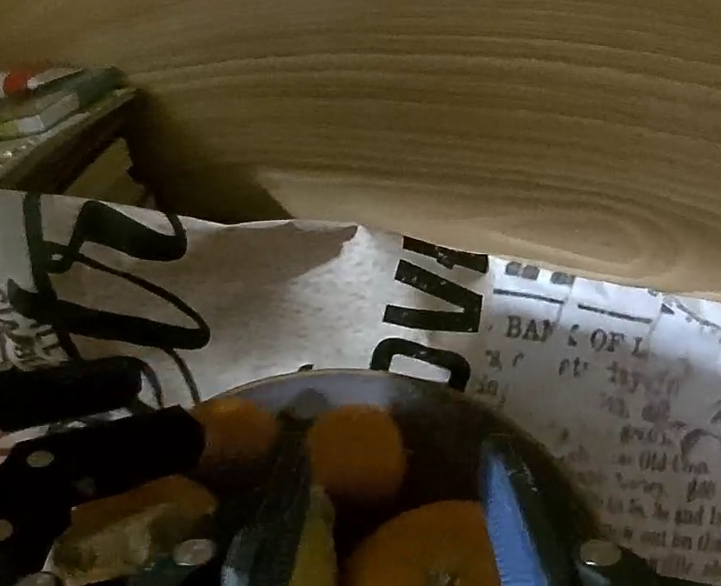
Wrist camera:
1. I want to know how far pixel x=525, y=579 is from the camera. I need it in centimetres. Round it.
7 cm.
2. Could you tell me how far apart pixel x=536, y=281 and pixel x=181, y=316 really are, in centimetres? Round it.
15 cm.
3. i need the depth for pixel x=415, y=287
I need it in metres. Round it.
0.21 m.
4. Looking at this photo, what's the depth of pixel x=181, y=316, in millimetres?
213 mm.
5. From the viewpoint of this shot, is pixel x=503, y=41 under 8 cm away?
No.
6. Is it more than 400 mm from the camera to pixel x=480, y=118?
No.
